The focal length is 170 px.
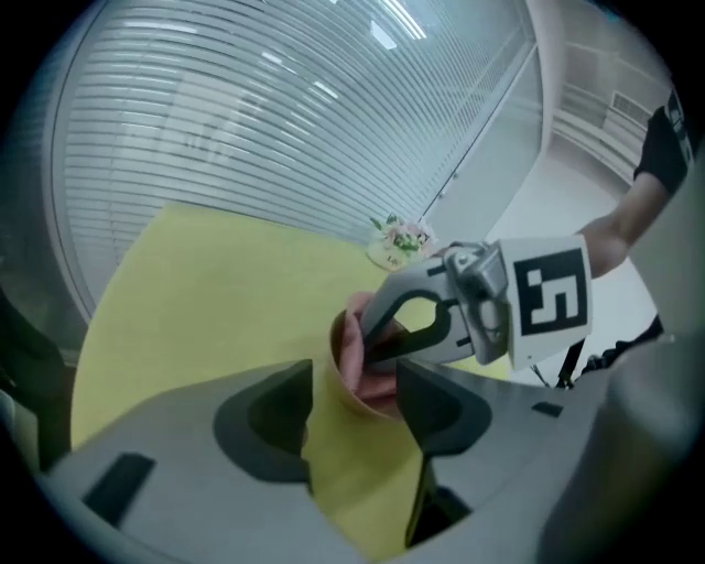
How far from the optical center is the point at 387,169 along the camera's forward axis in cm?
41.8

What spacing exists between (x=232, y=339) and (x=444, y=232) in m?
0.765

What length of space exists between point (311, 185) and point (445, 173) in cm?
51.9

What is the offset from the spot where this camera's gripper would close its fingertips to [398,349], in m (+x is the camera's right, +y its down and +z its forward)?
(0.035, 0.012, 0.039)

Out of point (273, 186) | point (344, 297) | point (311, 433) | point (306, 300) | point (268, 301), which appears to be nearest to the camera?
point (311, 433)

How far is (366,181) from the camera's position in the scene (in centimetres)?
41.8

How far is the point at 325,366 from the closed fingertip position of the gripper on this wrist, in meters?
0.073

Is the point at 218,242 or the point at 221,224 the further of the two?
the point at 221,224

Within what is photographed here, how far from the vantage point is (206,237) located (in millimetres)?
202

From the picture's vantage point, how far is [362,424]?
0.417ft

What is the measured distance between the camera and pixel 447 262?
0.123 m

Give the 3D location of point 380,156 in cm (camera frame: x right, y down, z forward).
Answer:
(7.2, -33.4, 38.2)

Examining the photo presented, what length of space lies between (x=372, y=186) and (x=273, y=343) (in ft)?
1.518

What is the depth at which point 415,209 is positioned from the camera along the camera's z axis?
59.4cm

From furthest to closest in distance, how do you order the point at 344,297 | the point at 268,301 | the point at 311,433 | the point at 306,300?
the point at 344,297
the point at 306,300
the point at 268,301
the point at 311,433

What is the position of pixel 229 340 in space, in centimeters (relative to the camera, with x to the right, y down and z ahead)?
(-11.3, 5.4, 12.6)

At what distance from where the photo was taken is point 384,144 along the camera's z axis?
362 millimetres

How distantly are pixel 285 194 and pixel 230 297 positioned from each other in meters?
0.285

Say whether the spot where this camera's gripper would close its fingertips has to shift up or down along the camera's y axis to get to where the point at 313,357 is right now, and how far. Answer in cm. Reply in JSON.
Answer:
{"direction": "down", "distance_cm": 2.7}

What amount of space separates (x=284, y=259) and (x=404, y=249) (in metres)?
0.306

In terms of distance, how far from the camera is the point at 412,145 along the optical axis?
15.55 inches

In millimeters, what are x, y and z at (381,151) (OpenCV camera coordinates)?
(74, -344, 372)

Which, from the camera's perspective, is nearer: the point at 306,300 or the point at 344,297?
the point at 306,300

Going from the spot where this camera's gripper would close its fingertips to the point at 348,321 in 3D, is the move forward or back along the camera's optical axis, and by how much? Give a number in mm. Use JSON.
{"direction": "forward", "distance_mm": 43}

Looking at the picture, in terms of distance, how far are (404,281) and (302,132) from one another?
36.1 centimetres

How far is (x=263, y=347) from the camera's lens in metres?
0.142

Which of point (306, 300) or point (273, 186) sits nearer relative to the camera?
point (306, 300)
